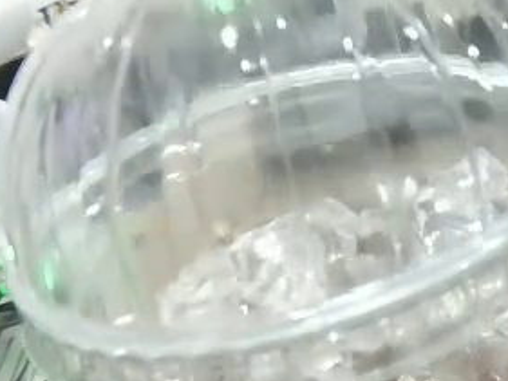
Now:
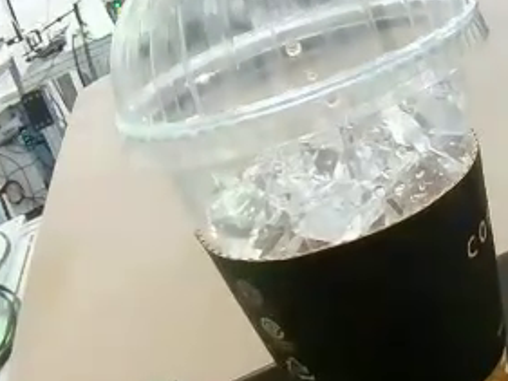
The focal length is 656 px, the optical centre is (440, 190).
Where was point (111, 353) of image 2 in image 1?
out of view
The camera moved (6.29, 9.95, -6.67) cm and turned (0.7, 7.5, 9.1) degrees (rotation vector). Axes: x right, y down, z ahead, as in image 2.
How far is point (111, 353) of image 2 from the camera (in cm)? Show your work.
In image 1: out of view, so can't triangulate
Estimated depth ≈ 31.8 cm
